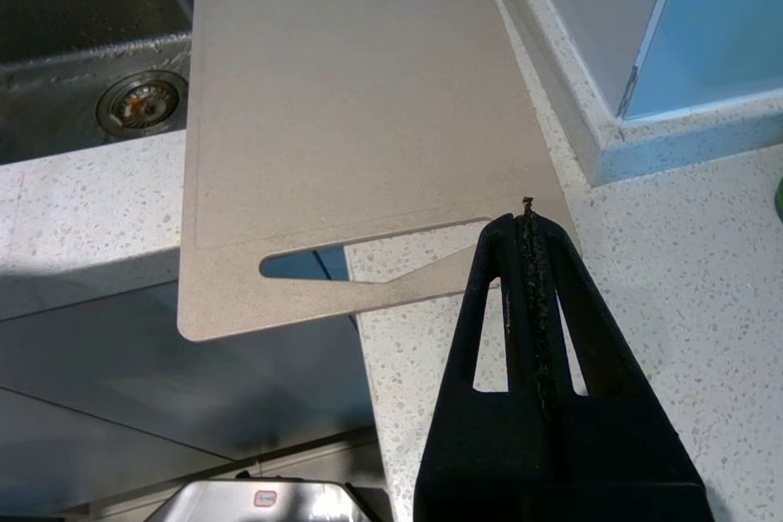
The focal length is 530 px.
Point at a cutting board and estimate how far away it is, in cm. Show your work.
Location: (365, 136)
Opposite edges: (187, 146), (545, 146)
Apparent size = 545 − 187 = 358 px
Physical size ≈ 24.8 cm
Distance = focal length × physical size / apparent size = 530 × 24.8 / 358 = 36.7 cm
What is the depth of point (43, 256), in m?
0.333
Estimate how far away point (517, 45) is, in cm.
39.7
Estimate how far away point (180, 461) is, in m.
0.851
